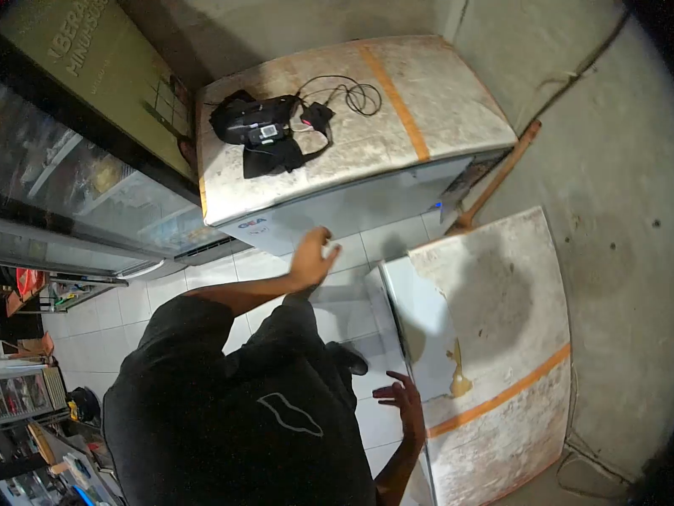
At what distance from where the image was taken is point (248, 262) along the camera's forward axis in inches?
59.22

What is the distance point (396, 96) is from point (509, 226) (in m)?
0.548

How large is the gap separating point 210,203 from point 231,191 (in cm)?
7.6

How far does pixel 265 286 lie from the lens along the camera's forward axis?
18.68 inches

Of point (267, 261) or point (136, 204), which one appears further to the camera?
point (267, 261)

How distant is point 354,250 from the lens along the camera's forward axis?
150.8cm

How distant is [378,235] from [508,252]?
0.935 metres

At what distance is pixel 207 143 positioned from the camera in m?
0.728

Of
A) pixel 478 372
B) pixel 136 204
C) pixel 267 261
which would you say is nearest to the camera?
pixel 478 372

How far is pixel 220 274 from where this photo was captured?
4.818 feet

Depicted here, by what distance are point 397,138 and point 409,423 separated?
744 mm

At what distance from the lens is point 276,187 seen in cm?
70.8

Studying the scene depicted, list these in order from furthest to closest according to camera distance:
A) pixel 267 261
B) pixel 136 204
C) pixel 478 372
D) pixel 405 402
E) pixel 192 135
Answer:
1. pixel 267 261
2. pixel 136 204
3. pixel 192 135
4. pixel 478 372
5. pixel 405 402

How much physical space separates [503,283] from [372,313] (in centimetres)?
93.3

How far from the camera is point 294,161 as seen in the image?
0.702 metres

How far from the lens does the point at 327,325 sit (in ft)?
4.748

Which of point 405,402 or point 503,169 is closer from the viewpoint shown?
point 405,402

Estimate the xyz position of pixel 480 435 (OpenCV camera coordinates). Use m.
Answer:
(0.478, 0.581, 0.581)

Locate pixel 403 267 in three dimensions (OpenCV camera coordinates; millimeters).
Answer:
(175, 37, 662)

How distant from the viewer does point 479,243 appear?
65.9cm

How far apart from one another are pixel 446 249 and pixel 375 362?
1.063m

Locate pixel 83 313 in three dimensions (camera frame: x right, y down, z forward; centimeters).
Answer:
(-247.4, 59.7, 155.0)

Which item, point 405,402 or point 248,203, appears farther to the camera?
point 248,203
